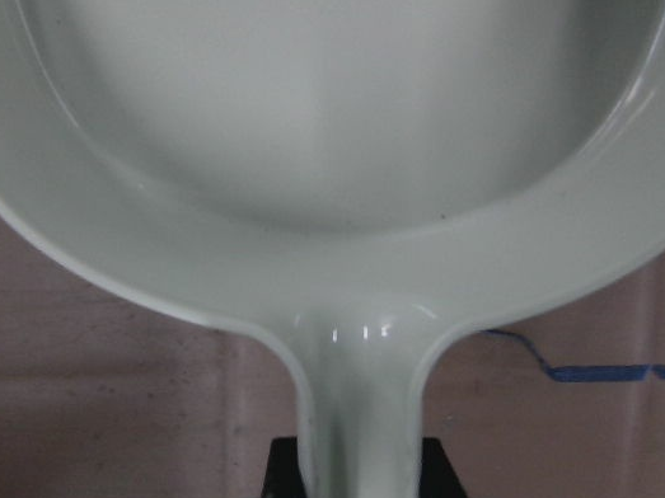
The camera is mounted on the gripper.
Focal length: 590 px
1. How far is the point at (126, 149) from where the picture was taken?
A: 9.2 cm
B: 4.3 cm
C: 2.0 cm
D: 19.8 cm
D: 19.8 cm
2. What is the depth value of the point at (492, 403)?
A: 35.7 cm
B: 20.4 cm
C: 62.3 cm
A: 35.7 cm
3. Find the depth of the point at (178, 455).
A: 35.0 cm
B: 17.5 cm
A: 35.0 cm
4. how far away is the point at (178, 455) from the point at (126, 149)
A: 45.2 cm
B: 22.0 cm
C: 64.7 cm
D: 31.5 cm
B: 22.0 cm
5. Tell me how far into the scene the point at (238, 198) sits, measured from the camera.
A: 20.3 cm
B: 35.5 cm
A: 20.3 cm
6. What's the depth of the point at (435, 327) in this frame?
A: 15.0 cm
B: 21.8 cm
A: 15.0 cm
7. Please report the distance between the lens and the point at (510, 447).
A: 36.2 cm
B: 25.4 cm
A: 36.2 cm
